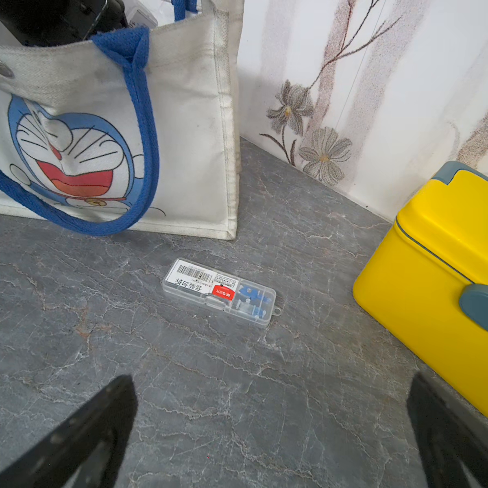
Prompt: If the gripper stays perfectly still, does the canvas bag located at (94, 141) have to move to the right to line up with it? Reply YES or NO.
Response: YES

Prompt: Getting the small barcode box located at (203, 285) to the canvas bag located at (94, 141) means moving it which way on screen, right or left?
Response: left

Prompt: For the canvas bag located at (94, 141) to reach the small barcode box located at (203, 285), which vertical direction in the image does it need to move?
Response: down

